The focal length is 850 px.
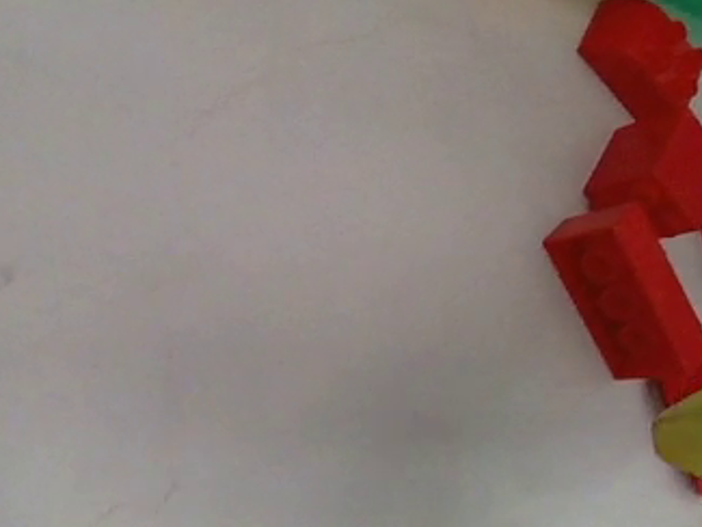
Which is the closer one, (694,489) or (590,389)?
(590,389)

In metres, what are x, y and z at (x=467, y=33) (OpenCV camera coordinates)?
(0.042, -0.084, 0.324)

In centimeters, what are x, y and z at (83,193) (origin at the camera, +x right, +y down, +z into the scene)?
(-7.3, -1.9, 22.5)

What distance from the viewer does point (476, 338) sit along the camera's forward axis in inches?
11.95

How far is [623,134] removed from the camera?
0.361 m

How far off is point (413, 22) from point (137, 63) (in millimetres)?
111

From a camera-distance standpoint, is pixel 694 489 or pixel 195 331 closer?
pixel 195 331

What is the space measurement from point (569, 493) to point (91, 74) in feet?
0.729

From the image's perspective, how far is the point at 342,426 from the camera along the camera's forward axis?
0.868 ft

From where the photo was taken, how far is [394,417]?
277 mm

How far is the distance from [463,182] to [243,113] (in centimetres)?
9.0

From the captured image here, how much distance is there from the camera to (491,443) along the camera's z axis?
30.1 cm

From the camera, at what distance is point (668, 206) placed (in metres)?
0.331

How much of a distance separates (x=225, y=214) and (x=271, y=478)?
0.079 metres

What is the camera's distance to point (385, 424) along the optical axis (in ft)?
0.901

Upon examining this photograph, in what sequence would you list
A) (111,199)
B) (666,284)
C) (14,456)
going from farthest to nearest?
1. (666,284)
2. (111,199)
3. (14,456)

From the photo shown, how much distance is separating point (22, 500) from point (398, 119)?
17.4 centimetres

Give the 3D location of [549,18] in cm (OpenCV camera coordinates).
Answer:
(7.7, -9.7, 35.4)

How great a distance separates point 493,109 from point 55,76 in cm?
16.7

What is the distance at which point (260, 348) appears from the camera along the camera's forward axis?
251mm

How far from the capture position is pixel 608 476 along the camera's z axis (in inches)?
13.15

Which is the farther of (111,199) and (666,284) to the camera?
(666,284)

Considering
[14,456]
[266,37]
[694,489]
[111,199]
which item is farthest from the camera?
[694,489]
